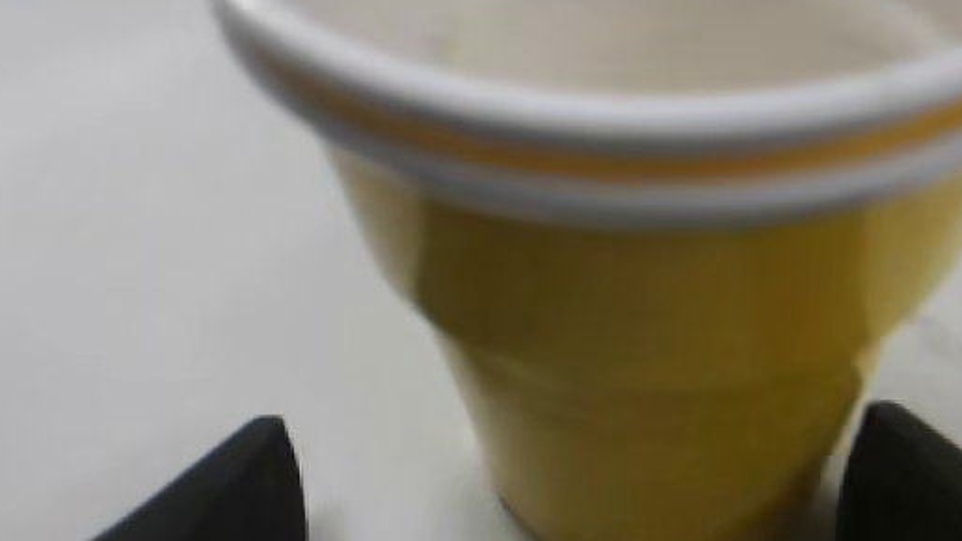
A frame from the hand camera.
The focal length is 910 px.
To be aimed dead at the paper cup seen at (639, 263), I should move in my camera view up.
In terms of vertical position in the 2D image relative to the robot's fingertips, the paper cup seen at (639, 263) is further up.
